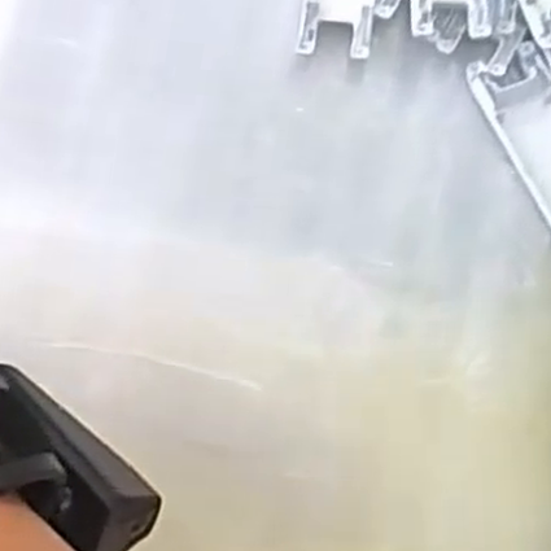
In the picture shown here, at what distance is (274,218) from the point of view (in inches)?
19.25

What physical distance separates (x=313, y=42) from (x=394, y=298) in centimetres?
15.1

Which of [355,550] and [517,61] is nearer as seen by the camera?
[355,550]

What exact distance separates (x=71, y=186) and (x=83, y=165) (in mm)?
14

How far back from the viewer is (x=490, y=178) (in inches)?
19.82

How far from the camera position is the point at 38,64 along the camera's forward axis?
0.519 m

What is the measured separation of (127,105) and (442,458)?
0.244 m

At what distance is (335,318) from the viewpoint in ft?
1.559

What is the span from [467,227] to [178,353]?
0.529 ft

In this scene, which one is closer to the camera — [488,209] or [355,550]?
[355,550]

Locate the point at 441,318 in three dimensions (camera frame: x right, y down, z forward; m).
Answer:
(0.082, 0.021, 0.476)

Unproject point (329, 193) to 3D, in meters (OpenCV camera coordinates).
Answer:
(0.028, -0.043, 0.497)

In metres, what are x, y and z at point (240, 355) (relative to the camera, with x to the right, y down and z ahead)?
(-0.017, 0.040, 0.469)

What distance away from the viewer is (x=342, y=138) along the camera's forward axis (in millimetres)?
508

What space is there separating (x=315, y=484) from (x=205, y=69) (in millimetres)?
228

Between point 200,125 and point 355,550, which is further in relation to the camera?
point 200,125

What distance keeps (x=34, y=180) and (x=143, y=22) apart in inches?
4.44

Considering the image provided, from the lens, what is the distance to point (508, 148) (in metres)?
0.511

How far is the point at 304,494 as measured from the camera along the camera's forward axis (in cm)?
45.7

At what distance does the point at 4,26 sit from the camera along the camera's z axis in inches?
20.90

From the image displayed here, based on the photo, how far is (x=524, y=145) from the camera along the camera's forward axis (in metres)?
0.509
